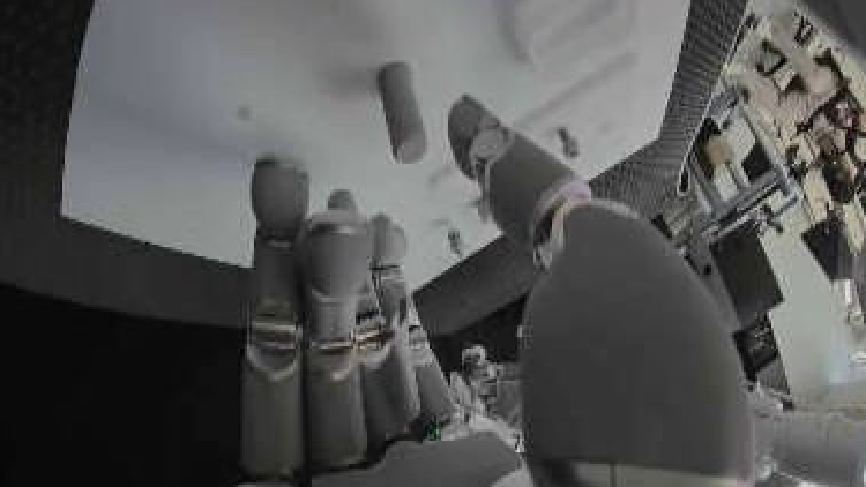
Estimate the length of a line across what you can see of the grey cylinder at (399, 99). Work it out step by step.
Real size ≈ 4.3 cm
Opposite edges: (391, 63), (413, 162)
Size in the image = √((413 - 391)² + (162 - 63)²) = 101 px
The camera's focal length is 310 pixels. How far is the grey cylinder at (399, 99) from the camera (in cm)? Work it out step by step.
Depth = focal length × real size / size in the image = 310 × 4.3 / 101 = 13.2 cm
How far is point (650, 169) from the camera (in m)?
0.404
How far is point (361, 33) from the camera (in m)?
0.116
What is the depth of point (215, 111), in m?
0.106
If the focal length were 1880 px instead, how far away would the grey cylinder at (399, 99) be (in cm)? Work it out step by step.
Depth = focal length × real size / size in the image = 1880 × 4.3 / 101 = 80.0 cm
